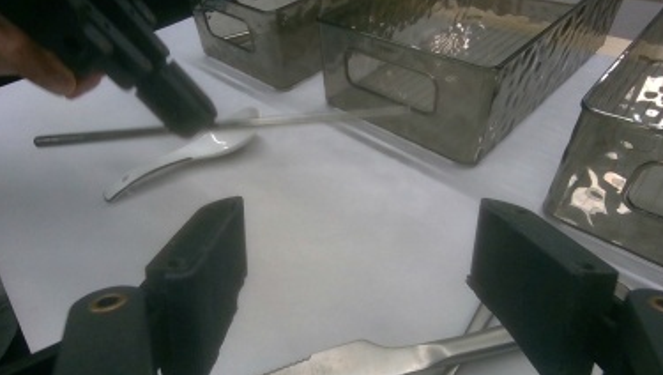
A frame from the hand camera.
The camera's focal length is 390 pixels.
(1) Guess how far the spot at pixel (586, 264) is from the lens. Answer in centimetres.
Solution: I'd estimate 7.1 cm.
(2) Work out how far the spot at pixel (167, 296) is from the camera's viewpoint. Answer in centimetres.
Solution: 6.6 cm, roughly.
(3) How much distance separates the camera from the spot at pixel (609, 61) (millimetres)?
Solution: It's 372 mm away.
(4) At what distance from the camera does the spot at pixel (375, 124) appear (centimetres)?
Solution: It's 32.1 cm away.
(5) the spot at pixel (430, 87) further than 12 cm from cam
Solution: Yep
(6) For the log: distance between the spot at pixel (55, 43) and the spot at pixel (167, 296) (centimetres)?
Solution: 16.0 cm or so.
